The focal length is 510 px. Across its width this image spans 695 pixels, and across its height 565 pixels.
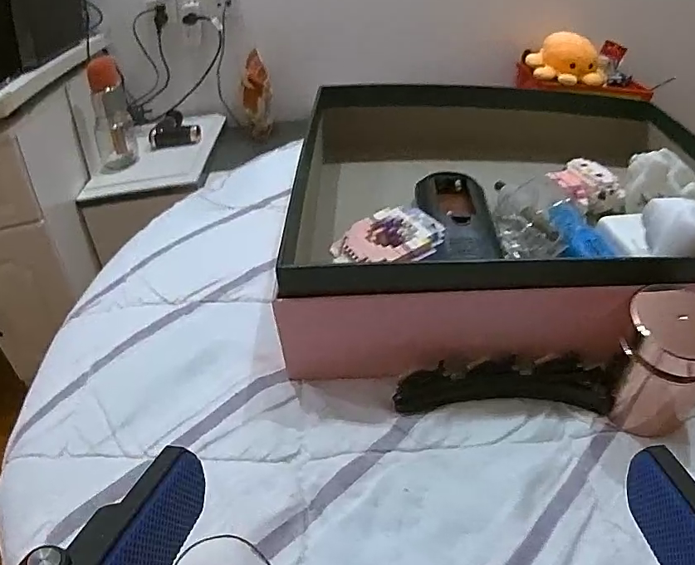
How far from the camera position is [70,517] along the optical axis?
0.165 m

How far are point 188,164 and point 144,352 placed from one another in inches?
36.12

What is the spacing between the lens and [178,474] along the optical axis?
3.91 inches

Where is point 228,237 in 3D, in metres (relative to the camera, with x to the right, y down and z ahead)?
(-0.075, -0.028, 0.314)

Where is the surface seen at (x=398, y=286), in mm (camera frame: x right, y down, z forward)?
(19, 1, 193)

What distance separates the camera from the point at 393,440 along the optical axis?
0.192 meters

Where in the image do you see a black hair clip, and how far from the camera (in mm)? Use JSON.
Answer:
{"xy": [499, 384], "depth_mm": 203}

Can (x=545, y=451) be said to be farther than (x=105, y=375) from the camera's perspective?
No

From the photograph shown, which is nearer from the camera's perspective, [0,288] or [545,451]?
[545,451]

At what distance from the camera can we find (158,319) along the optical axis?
0.839ft

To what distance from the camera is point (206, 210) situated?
34.2 cm

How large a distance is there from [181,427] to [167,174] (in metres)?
0.941

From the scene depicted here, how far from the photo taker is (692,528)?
0.067 metres

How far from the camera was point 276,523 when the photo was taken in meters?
0.166

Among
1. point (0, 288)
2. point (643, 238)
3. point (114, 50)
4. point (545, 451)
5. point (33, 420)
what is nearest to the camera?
point (545, 451)

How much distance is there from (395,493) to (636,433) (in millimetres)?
106

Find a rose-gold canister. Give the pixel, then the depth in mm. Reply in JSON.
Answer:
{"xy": [669, 359], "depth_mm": 159}

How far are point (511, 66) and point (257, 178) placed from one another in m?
1.156

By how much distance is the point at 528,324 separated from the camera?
201 millimetres
